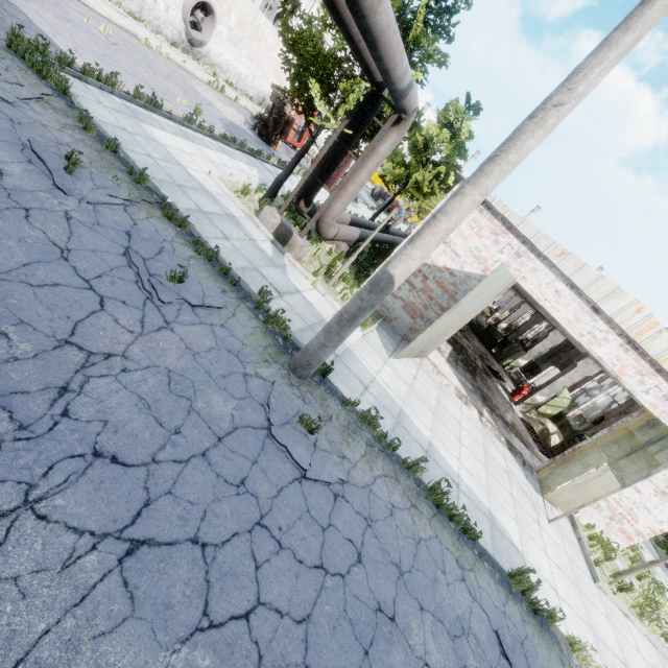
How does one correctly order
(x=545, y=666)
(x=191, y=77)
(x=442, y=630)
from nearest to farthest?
(x=442, y=630) → (x=545, y=666) → (x=191, y=77)

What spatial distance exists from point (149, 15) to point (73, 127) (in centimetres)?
2013

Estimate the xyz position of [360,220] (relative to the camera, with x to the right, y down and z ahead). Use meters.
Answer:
(1.31, -5.58, 16.45)

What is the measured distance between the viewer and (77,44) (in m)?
10.6

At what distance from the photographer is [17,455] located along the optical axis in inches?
112

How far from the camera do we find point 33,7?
33.4ft

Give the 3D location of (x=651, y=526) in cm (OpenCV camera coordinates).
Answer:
(1027, 622, 1079)

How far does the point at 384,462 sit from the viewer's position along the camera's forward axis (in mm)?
6289

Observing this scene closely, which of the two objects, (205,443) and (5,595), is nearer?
(5,595)

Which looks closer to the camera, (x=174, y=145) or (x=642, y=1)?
(x=642, y=1)

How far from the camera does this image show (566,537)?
9773 millimetres

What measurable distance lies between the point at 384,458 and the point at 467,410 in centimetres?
634

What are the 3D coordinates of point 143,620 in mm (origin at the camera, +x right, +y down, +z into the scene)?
(-1525, 2294, 2674)

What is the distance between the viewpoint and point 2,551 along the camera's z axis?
2.43 meters

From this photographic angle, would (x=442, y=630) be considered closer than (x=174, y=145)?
Yes

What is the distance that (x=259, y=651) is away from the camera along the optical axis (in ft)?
9.97

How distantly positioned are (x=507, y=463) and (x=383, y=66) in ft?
36.8

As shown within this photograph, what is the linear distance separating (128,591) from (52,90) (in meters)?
10.1

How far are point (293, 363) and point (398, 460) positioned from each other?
285 centimetres

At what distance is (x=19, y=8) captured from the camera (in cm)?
938

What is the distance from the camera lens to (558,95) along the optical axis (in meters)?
4.06

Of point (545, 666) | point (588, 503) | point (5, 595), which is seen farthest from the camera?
point (588, 503)

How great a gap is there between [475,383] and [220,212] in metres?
12.0
